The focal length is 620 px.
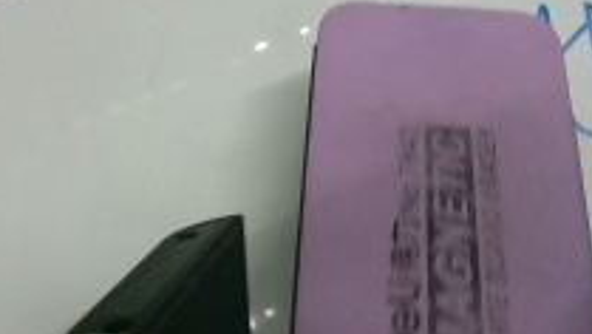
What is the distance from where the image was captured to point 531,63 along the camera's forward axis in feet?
0.409

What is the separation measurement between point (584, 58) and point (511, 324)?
10.8 cm

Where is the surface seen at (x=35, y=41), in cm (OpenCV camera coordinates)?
(-6.4, -3.1, 17.1)

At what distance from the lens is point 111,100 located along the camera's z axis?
16.0cm

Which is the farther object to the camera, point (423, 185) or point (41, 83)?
point (41, 83)

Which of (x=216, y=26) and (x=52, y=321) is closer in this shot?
(x=52, y=321)

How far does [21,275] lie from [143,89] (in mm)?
52

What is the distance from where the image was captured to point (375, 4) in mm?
132

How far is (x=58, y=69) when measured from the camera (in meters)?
0.166

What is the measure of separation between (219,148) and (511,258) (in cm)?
7.6

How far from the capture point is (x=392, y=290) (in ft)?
0.269

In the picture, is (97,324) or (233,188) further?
(233,188)

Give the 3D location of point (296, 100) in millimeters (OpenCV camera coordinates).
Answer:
(1, -16, 156)

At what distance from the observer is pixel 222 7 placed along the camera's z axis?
0.175 metres

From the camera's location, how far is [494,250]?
3.90 inches

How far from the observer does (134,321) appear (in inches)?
2.67

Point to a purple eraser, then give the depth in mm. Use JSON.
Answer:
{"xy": [446, 307], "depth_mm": 80}
